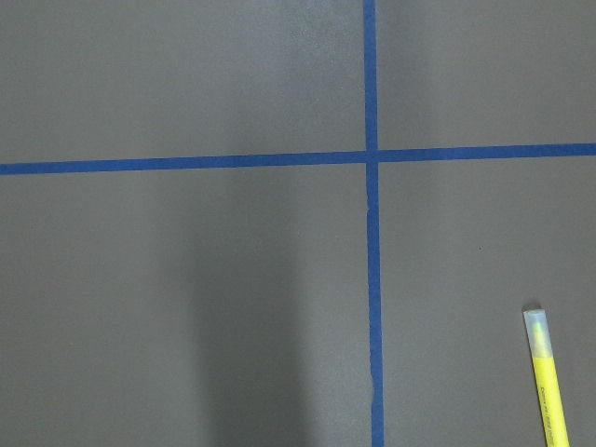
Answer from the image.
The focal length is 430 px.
For this image, determine the depth of point (440, 149). [inches] Answer: 14.1
What is the Euclidean distance between point (440, 149) and point (191, 95) in inches? Answer: 8.6
Depth of point (209, 104) from the viewer in inches? Answer: 14.7
what is distance of point (140, 343) to the camera
[inches] Answer: 14.8
What's the range from the camera to point (396, 399) in inches? Answer: 14.1
In the actual world, point (209, 104) is how far from point (171, 204) in inches? Answer: 3.7
